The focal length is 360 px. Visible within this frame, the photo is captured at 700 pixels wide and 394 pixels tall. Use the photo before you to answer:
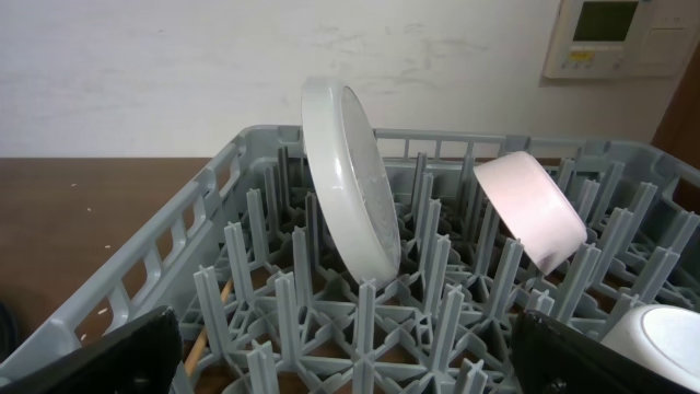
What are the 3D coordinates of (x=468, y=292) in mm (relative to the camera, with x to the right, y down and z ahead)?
(112, 88, 324)

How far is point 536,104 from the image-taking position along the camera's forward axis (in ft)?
1.950

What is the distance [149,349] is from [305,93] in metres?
0.195

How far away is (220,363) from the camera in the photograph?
265 millimetres

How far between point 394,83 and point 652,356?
49.3 centimetres

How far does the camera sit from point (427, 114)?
60.0 centimetres

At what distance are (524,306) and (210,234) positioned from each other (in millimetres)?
294

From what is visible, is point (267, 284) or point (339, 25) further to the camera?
point (339, 25)

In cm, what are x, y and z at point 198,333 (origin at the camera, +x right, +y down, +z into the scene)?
(-11.9, 11.0, 28.3)

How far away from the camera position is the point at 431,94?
58.4 cm

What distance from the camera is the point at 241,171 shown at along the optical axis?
0.420 m

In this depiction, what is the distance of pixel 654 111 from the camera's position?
603 millimetres

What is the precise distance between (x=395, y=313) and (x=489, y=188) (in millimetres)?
133

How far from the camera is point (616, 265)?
35.8cm

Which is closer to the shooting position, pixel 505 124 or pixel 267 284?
pixel 267 284

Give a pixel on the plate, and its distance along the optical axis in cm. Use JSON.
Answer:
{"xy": [350, 186], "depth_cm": 22.3}

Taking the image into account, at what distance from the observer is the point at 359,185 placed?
0.750ft

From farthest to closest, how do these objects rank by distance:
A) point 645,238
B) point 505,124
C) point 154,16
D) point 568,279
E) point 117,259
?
point 505,124, point 154,16, point 645,238, point 568,279, point 117,259
